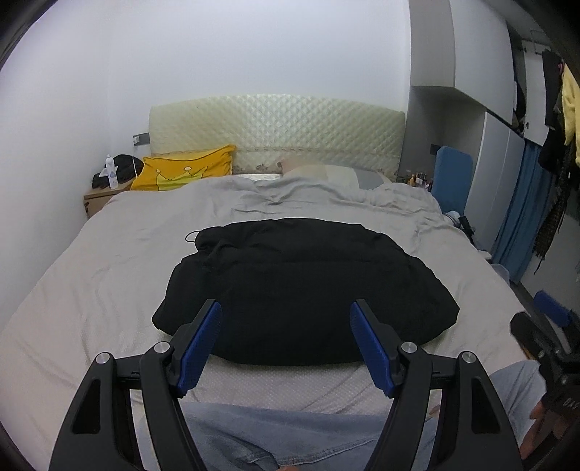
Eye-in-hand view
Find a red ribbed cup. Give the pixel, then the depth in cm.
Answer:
I don't see any red ribbed cup in this image.
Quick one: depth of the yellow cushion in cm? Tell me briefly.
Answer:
It's about 111.1 centimetres away.
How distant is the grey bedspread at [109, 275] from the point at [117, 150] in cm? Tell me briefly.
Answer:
Roughly 137.8 centimetres.
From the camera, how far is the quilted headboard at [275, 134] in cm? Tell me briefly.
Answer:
Estimated at 127.5 centimetres.
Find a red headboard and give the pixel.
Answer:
I can't answer that: there isn't a red headboard in the photo.
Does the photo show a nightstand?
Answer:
Yes.
